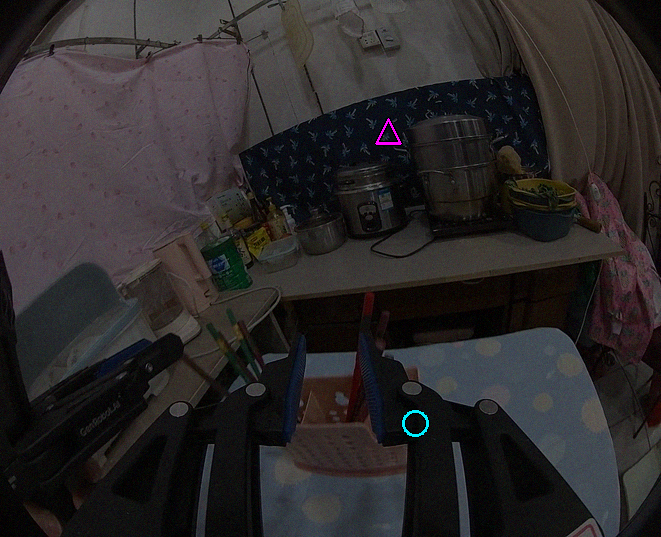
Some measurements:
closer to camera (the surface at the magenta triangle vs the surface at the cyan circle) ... surface at the cyan circle
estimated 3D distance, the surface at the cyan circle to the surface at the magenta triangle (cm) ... 110.2
